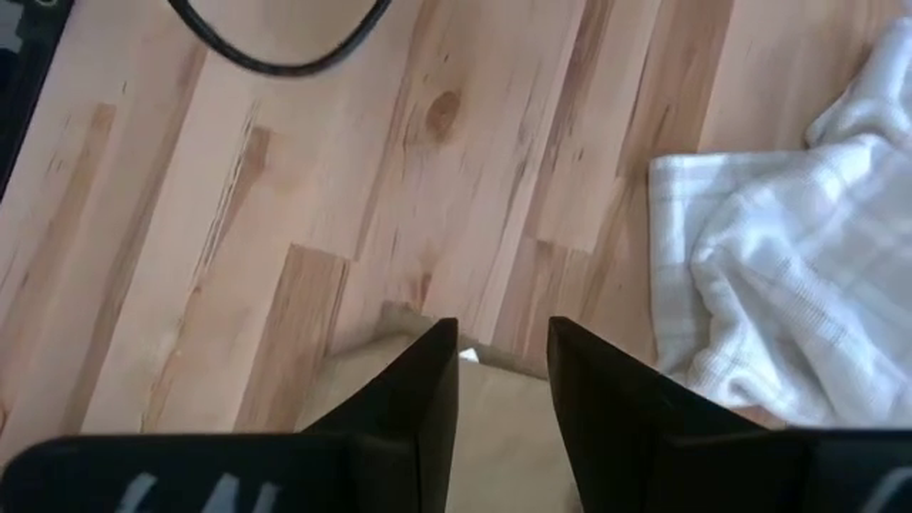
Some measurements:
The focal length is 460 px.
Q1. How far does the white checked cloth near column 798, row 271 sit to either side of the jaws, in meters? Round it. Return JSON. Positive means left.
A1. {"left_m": -0.17}

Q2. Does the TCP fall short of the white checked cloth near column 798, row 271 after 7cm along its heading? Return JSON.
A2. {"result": true}

